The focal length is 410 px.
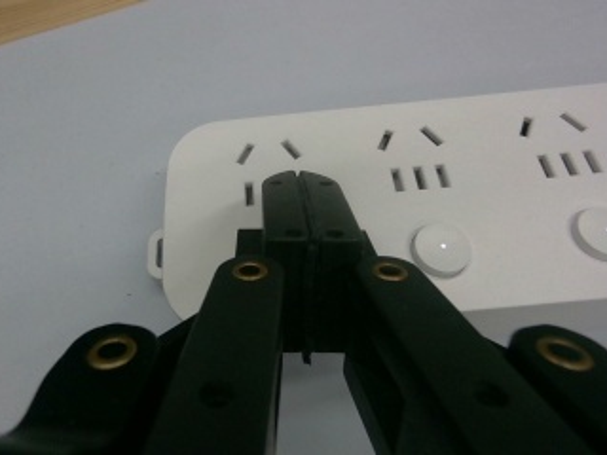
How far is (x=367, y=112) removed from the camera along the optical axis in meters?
0.13

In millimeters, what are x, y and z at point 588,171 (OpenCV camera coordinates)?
(79, -16, 121)

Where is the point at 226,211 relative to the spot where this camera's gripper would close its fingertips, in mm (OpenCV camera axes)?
(-17, 0, 6)

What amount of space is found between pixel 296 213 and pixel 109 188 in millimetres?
100

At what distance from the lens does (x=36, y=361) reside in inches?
4.89

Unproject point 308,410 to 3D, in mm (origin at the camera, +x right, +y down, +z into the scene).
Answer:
(1, 53, 120)

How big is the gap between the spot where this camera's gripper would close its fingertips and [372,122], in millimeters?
43

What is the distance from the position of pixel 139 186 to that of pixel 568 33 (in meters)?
0.20

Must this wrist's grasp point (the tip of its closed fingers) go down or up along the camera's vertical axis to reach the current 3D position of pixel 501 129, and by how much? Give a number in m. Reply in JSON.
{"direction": "up", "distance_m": 0.024}

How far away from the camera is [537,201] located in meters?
0.12

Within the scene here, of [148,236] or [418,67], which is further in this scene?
[418,67]

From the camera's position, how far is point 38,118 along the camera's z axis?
0.561 ft

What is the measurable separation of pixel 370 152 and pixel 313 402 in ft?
0.25

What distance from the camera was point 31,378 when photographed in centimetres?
12.2

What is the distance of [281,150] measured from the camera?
4.85 inches

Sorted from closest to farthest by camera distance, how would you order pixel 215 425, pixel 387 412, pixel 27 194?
pixel 215 425, pixel 387 412, pixel 27 194

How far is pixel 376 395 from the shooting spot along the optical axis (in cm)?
7.2

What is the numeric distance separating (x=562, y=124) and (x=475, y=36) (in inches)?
3.34

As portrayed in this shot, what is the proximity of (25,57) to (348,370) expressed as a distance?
0.690 feet

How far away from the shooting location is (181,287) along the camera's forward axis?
4.08 inches

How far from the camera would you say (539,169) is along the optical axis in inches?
4.77

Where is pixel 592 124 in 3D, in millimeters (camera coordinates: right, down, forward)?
(85, -31, 129)

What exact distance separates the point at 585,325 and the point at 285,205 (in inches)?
3.80

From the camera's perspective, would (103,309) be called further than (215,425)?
Yes

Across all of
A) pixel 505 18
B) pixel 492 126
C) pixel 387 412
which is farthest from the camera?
pixel 505 18

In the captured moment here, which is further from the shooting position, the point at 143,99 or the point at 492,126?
the point at 143,99

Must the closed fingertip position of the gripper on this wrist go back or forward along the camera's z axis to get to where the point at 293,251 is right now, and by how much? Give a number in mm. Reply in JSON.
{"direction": "back", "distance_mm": 26}
